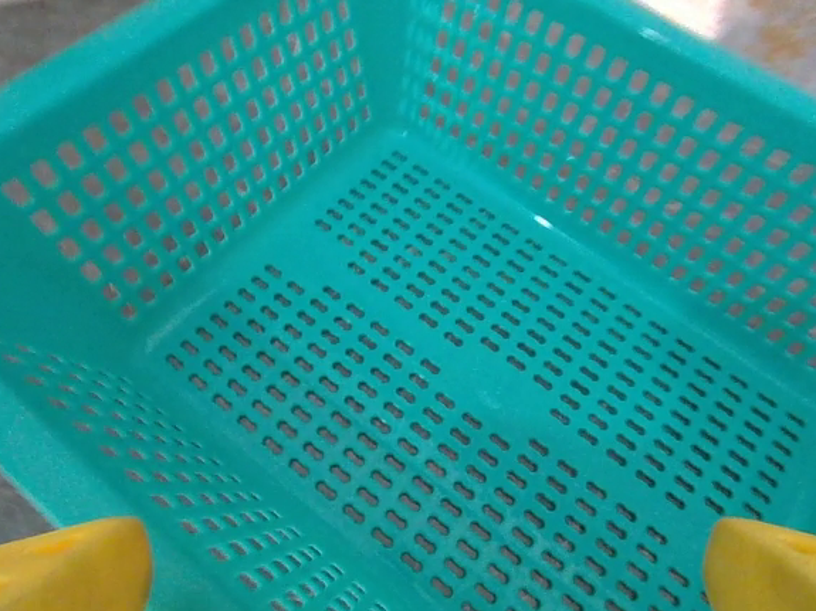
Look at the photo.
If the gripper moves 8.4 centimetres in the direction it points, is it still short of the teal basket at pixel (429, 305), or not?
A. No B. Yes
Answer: B.
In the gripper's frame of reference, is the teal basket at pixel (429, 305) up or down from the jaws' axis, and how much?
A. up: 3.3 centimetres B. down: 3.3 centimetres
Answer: B.
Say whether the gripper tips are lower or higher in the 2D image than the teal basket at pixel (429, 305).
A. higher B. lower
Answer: B.
